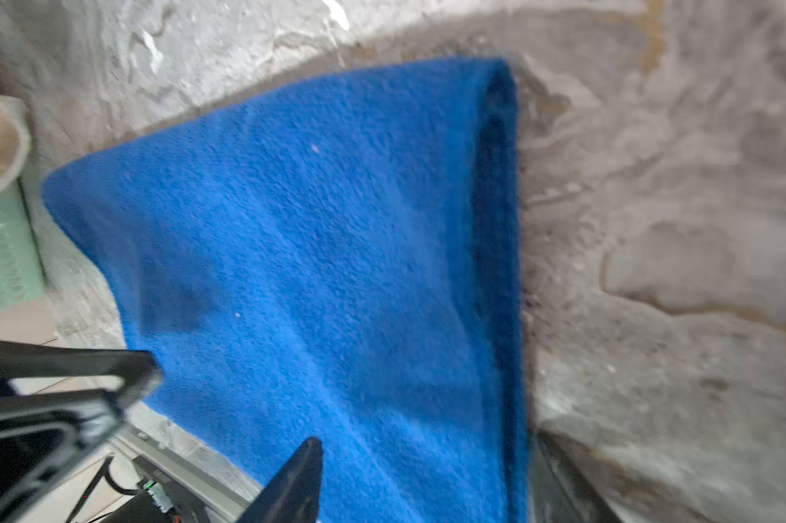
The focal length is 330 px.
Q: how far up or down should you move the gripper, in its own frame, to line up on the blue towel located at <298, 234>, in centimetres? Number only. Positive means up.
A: 4.8
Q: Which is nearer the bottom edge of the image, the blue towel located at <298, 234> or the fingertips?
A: the fingertips
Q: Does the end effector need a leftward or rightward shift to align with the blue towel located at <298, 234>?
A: left
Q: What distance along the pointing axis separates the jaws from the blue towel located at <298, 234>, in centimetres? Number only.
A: 3.7
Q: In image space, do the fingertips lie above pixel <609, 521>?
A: yes
